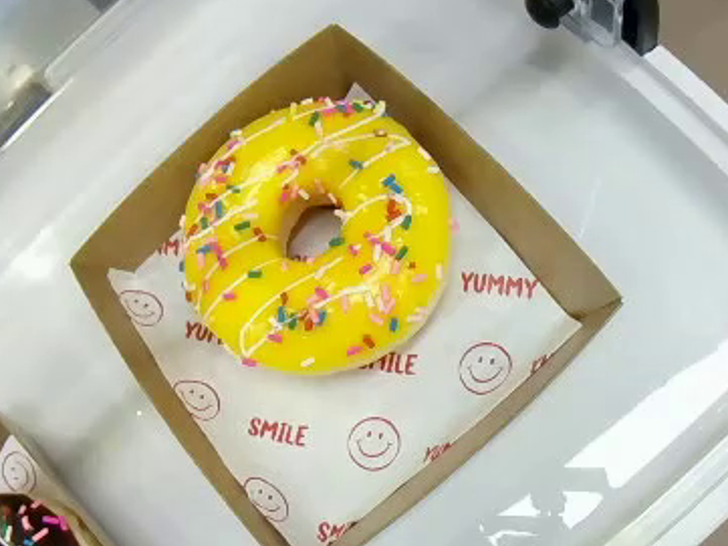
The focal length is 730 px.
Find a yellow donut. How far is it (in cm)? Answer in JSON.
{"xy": [327, 313], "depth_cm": 21.9}
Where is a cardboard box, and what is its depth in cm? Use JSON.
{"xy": [333, 61], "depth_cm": 24.6}
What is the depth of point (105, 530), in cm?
25.8
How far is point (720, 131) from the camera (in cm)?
22.0
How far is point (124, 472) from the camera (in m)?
0.261
